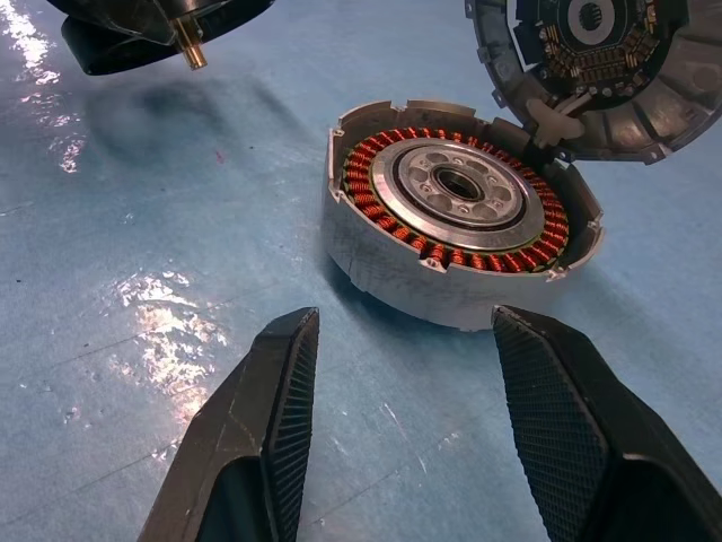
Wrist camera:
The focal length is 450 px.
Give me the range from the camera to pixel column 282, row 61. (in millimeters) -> Approximately 265 millimeters.
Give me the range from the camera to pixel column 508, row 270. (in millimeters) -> Approximately 136 millimeters.
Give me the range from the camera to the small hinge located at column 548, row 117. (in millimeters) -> Approximately 160 millimeters.
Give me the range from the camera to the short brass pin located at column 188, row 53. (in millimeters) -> Approximately 190 millimeters.
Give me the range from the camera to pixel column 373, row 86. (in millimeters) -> Approximately 265 millimeters.
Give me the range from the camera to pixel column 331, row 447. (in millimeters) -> Approximately 120 millimeters.
